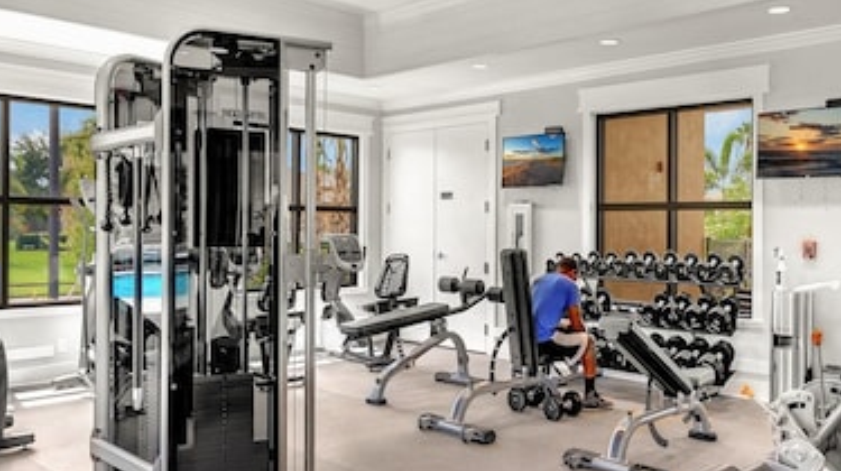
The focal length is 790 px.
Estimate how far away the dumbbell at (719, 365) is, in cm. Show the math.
Edge pixels: (720, 339), (720, 386)
Real size ≈ 34.5 cm
Apparent size = 386 - 339 = 47 px
Depth = focal length · real size / apparent size = 790 · 34.5 / 47 = 579.9 cm
